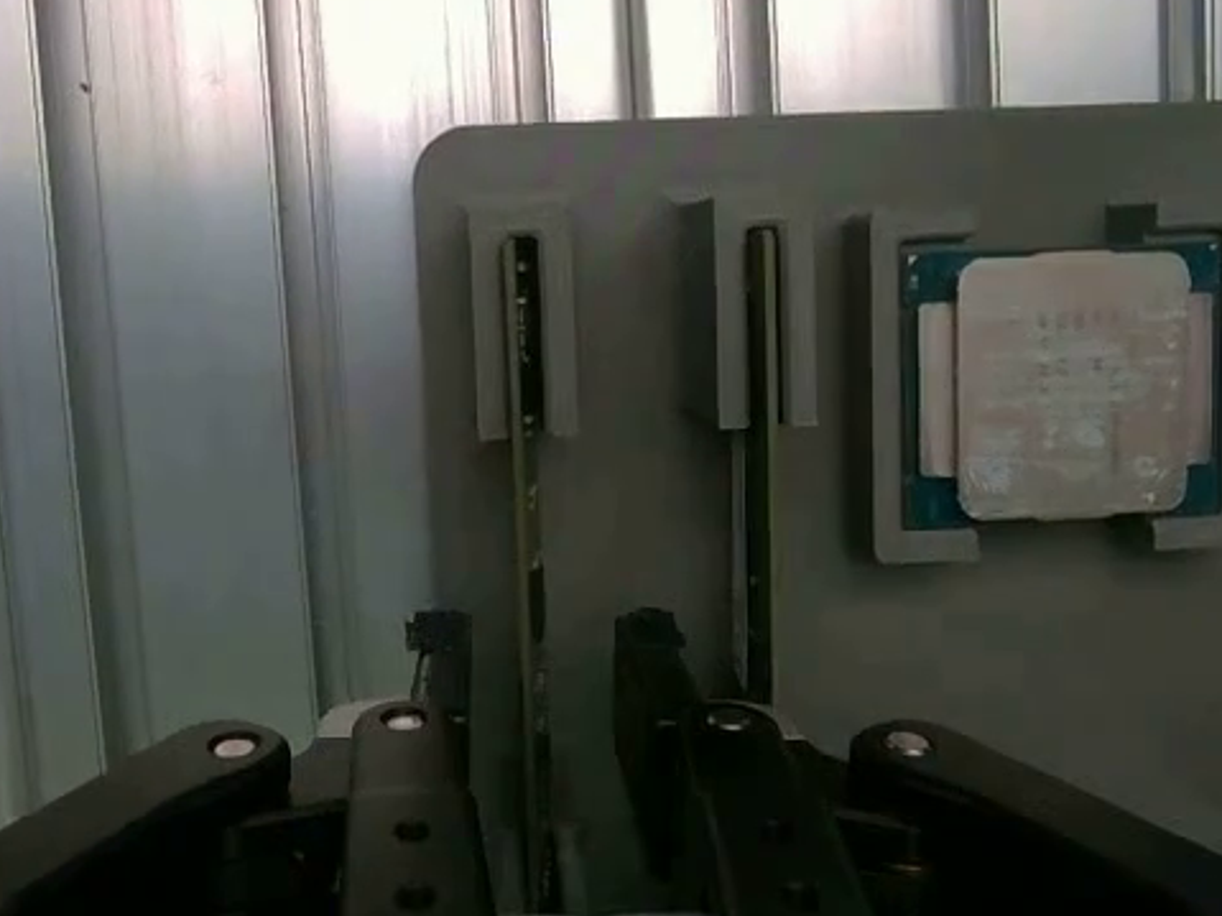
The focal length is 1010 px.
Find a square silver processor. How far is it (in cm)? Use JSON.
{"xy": [1072, 338], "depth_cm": 16.0}
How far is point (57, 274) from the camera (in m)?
0.179
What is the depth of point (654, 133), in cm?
17.1
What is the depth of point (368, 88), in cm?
17.7
